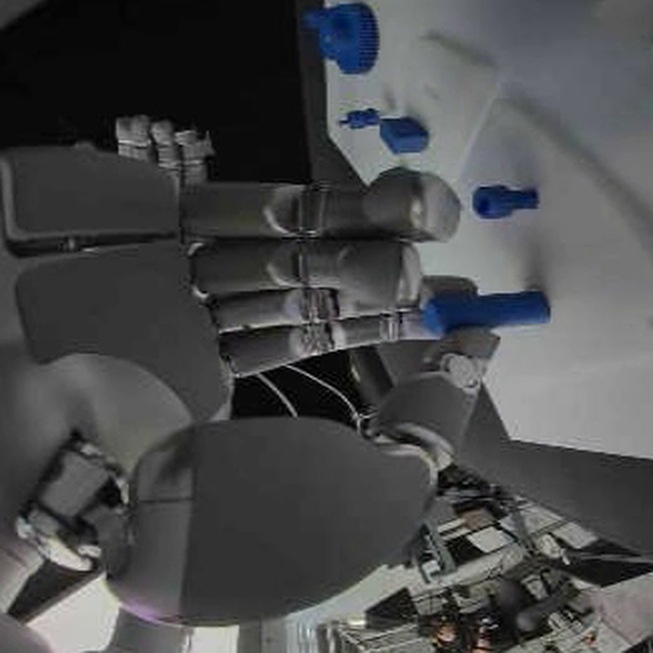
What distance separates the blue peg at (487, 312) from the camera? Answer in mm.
105
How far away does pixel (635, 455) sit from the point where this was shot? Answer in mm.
76
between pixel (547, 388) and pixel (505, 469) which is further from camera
pixel (505, 469)
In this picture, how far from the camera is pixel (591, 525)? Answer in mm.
107
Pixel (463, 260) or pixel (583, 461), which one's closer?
pixel (583, 461)
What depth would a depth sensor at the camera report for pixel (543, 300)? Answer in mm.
105
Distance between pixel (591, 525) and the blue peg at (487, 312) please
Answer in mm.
161
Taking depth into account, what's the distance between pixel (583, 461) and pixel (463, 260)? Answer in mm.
141
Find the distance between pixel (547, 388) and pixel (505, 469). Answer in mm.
138
